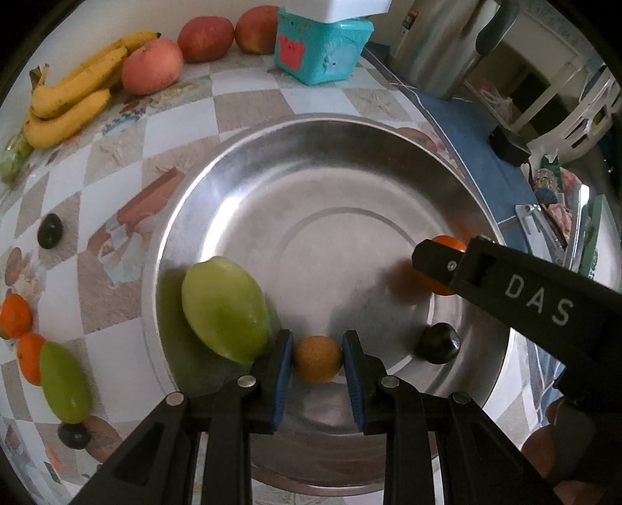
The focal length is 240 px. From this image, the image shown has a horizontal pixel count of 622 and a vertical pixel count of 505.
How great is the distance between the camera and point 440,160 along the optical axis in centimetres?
15.0

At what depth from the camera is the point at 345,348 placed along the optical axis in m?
0.11

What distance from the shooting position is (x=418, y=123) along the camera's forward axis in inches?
8.15

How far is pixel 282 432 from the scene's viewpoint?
11.0cm

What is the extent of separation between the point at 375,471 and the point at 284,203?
173 mm

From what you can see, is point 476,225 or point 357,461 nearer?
point 357,461

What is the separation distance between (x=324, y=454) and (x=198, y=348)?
9.0cm

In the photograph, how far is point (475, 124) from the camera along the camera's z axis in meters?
0.25

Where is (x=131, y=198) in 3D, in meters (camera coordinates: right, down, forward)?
(-0.134, -0.055, 0.130)

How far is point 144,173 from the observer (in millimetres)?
136

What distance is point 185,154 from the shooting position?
0.15 meters

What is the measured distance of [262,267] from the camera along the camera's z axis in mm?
138

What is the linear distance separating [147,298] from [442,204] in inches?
8.00

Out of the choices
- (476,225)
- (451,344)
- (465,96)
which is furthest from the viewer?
(465,96)

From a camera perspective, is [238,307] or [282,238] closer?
[238,307]

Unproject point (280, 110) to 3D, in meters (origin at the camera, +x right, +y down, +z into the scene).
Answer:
(-0.030, -0.143, 0.173)

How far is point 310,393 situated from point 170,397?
81mm

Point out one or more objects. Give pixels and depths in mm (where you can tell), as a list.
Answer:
- large green fruit (226,307): 98 mm
- dark plum (437,344): 133 mm
- small tan round fruit (317,361): 108 mm
- teal box (319,51)
- tangerine (447,242)
- steel kettle (447,43)
